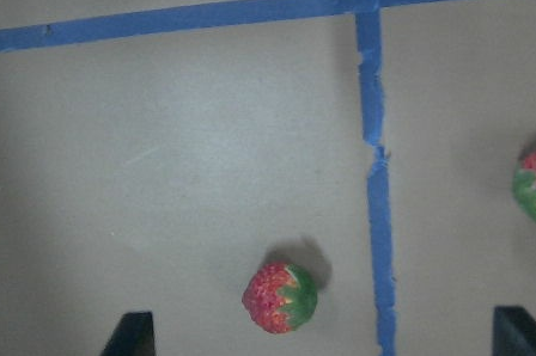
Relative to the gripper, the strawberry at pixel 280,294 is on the left.
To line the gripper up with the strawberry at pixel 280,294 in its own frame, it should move 1.2 cm left and 2.6 cm down.
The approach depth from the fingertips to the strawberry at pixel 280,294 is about 8.1 cm.
